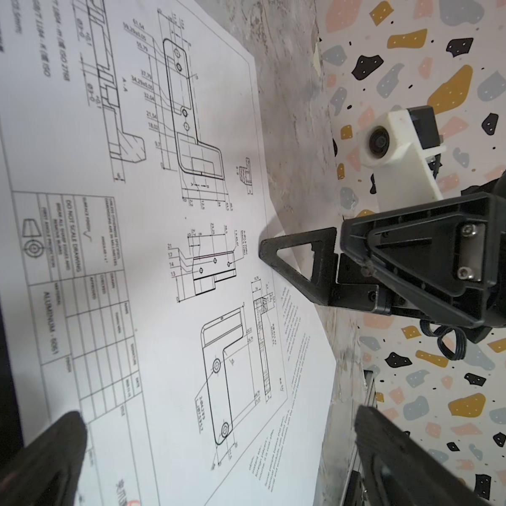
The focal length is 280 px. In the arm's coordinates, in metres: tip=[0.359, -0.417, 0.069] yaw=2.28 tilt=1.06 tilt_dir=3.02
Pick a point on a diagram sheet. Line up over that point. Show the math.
Diagram sheet: at (162, 336)
Spot straight below the gripper: (122, 403)
Offset right in the picture ≈ 0.021 m
Offset up in the picture ≈ 0.025 m
Picture right, in the arm's axes = (cos(yaw), sin(yaw)) = (cos(2.28), sin(2.28)) = (-0.651, 0.759)
Picture up, in the arm's axes = (-sin(yaw), cos(yaw)) = (-0.759, -0.651)
Move = offset right * picture right + offset up * picture up = 0.021 * (-0.651, 0.759) + 0.025 * (-0.759, -0.651) = (-0.033, 0.000) m
New position = tip + move = (0.359, -0.417) + (-0.033, 0.000) = (0.326, -0.417) m
Length of the move = sqrt((-0.033)^2 + 0.000^2) = 0.033 m
Lined up already (within 0.02 m)? 0.033 >= 0.02, so no
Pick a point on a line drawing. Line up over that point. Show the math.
Line drawing: at (205, 266)
Spot straight below the gripper: (122, 403)
Offset right in the picture ≈ 0.054 m
Offset up in the picture ≈ 0.063 m
Picture right, in the arm's axes = (cos(yaw), sin(yaw)) = (cos(2.28), sin(2.28)) = (-0.651, 0.759)
Picture up, in the arm's axes = (-sin(yaw), cos(yaw)) = (-0.759, -0.651)
Move = offset right * picture right + offset up * picture up = 0.054 * (-0.651, 0.759) + 0.063 * (-0.759, -0.651) = (-0.083, 0.000) m
New position = tip + move = (0.359, -0.417) + (-0.083, 0.000) = (0.276, -0.417) m
Length of the move = sqrt((-0.083)^2 + 0.000^2) = 0.083 m
Lined up already (within 0.02 m)? 0.083 >= 0.02, so no
